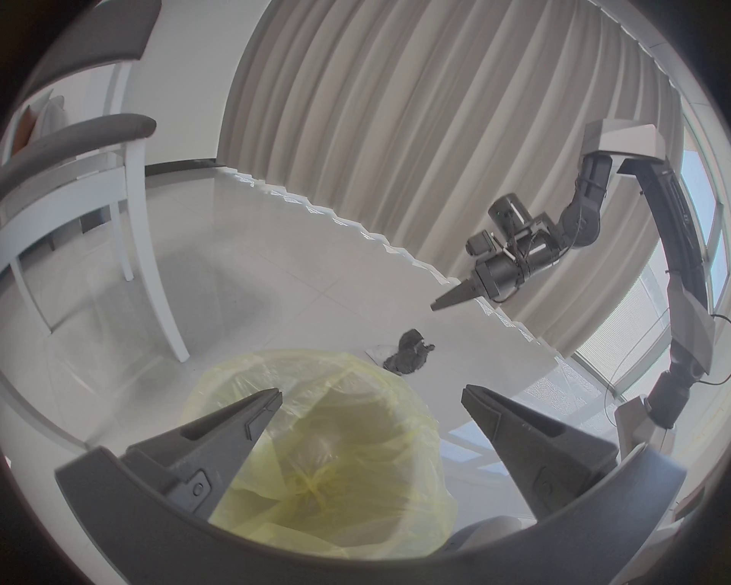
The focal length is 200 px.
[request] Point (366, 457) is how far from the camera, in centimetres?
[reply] about 20.2 centimetres
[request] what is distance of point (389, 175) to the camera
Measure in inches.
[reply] about 41.7 inches
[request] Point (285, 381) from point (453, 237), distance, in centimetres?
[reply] about 119.3 centimetres
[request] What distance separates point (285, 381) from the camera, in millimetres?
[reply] about 180 millimetres
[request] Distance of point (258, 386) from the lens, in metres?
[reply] about 0.172 metres
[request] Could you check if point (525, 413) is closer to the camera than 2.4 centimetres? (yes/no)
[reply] no
